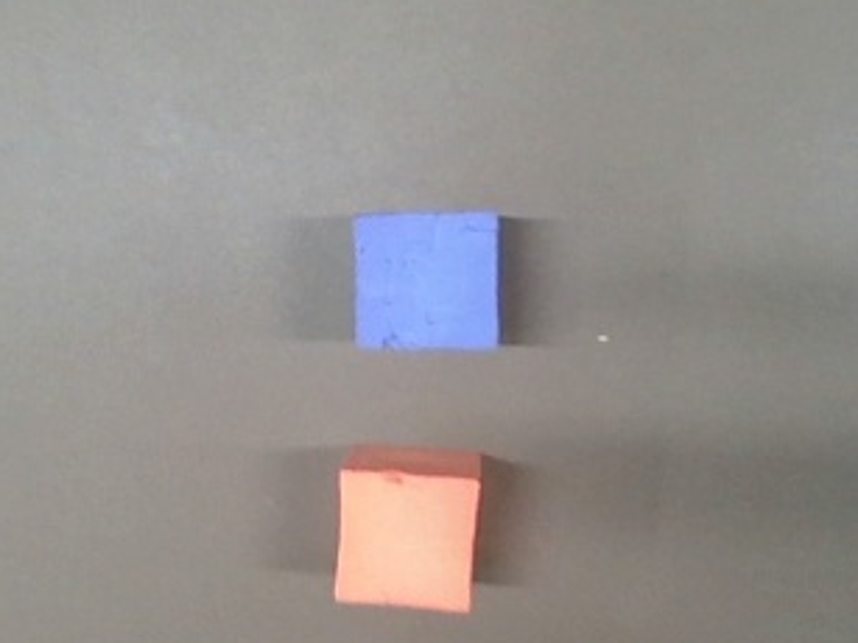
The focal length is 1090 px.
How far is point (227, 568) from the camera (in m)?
0.552
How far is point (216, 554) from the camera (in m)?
0.552
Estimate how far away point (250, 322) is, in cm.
53.6
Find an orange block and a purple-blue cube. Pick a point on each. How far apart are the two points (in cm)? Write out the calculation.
Orange block: at (409, 524), depth ≈ 48.0 cm
Purple-blue cube: at (426, 266), depth ≈ 46.2 cm
Offset across the image ≈ 11.3 cm
Depth offset = 48.0 − 46.2 = 1.8 cm
Distance = √(offset across the image² + depth offset²) = √(11.3² + 1.8²) = 11.4 cm
